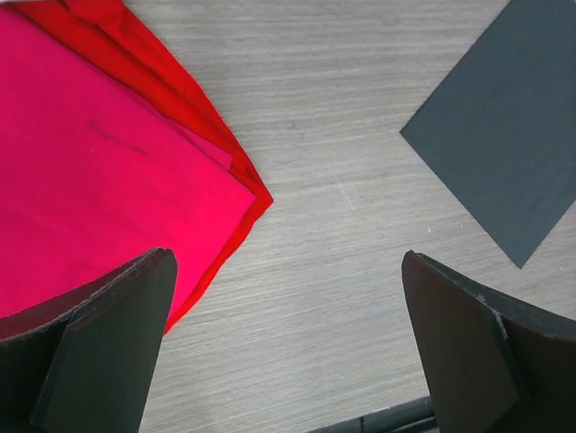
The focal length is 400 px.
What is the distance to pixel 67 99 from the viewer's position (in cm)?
22.9

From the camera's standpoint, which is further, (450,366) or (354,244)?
(354,244)

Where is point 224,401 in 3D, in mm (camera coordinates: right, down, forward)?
(-52, 153, 331)

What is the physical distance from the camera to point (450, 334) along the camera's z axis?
0.342ft

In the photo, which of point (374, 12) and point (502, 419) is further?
point (374, 12)

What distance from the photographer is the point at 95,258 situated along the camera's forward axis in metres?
0.251

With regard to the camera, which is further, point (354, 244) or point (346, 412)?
point (346, 412)

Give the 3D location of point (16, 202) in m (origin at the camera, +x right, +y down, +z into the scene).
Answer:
(-0.160, -0.008, 0.235)

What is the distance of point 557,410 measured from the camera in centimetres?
6.4

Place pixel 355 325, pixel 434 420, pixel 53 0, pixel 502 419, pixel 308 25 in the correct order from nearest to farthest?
pixel 502 419 → pixel 53 0 → pixel 308 25 → pixel 355 325 → pixel 434 420

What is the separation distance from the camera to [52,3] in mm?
221

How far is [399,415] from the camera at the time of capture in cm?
39.1

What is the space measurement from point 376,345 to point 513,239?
0.170 m

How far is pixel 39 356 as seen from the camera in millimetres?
71

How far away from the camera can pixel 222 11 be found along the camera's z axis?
0.265m

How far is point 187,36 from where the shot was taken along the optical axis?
10.35 inches

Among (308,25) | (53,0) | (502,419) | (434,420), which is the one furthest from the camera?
(434,420)

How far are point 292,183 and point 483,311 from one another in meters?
0.228

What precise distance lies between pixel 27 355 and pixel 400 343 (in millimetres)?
349

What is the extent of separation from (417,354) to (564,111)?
269 mm

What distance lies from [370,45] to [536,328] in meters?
0.271

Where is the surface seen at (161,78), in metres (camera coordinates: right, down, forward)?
(-0.081, -0.088, 0.253)
